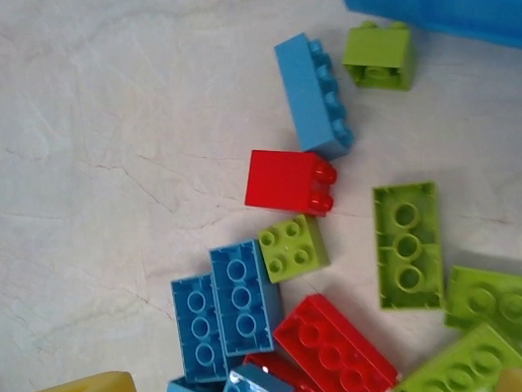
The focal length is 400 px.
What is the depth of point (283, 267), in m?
0.222
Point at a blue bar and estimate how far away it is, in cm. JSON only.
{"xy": [313, 94], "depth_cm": 21.0}
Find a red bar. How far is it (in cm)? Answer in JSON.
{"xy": [336, 356], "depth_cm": 21.3}
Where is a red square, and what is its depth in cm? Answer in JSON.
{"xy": [289, 181], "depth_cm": 21.3}
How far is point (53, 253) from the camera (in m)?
0.321
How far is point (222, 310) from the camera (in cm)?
23.4
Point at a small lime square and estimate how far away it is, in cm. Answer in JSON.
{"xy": [292, 246], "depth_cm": 22.4}
